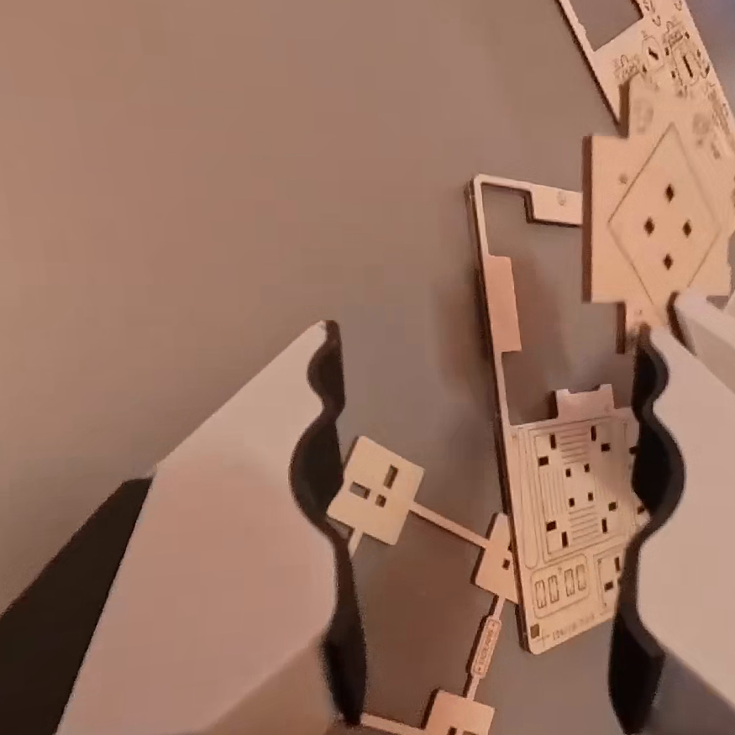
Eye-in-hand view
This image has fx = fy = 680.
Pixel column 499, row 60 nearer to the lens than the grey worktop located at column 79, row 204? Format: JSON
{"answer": false}
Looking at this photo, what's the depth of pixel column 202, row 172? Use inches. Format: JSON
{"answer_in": 7.6}
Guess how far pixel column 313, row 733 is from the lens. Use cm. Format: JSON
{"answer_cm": 7.3}
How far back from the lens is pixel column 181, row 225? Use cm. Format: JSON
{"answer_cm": 18.8}
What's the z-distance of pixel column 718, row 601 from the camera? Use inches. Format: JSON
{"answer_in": 2.7}
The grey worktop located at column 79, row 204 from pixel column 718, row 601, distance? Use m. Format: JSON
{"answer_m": 0.164}
